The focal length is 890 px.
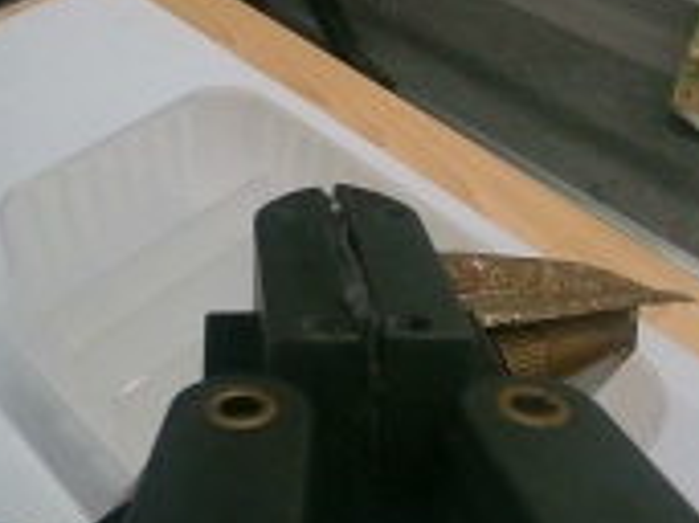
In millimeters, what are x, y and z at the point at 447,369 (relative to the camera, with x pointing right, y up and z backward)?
(8, -9, -81)

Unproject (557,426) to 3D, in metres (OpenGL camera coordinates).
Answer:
(0.016, -0.013, -0.071)

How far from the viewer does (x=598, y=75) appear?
168.2 cm

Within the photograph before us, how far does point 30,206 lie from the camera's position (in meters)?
0.350

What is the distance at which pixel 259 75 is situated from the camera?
1.808ft

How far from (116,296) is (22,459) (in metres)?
0.086

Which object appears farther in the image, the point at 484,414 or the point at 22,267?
the point at 22,267

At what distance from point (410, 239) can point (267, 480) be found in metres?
0.044

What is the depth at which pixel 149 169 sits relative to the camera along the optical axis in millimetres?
391

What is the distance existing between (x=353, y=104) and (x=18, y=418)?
290 mm

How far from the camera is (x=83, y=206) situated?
1.223 feet

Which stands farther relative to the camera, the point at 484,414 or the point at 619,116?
the point at 619,116

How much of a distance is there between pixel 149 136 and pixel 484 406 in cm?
33.3

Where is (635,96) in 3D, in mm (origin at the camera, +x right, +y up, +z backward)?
(510, 302, -1652)

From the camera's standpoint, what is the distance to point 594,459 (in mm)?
67

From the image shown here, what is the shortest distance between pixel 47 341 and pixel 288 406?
0.941 feet

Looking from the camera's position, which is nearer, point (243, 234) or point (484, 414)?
point (484, 414)

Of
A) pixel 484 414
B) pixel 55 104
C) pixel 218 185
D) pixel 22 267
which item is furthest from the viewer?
pixel 55 104

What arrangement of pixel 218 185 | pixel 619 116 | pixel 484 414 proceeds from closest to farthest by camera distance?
pixel 484 414 → pixel 218 185 → pixel 619 116

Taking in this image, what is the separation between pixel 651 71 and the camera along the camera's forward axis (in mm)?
1704

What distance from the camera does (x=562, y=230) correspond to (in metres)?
0.499

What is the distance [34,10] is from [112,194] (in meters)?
0.273

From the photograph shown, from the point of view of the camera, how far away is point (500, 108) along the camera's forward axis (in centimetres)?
160.9
